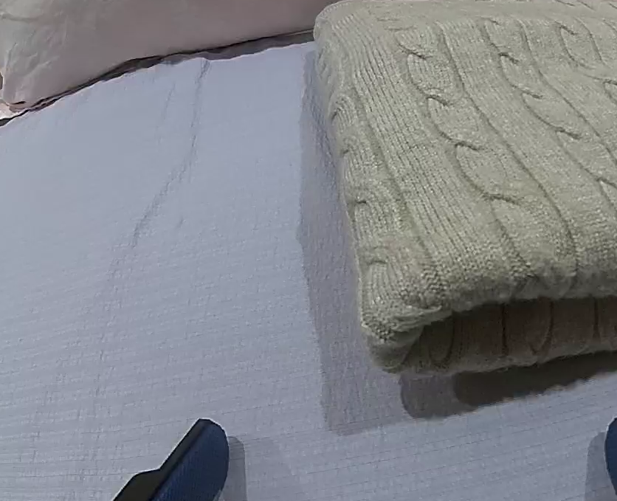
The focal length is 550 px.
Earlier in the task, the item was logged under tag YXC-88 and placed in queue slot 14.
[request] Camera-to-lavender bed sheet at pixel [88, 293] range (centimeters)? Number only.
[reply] 18.9
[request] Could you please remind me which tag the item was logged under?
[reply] Tag YXC-88
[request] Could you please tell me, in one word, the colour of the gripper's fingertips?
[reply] Blue
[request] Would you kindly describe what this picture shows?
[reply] A folded cable-knit blanket or garment lies on a pale bed sheet near a pillow, with the tips of a gripper visible at the bottom edge.
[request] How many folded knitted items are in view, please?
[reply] There is one folded knitted item in view.
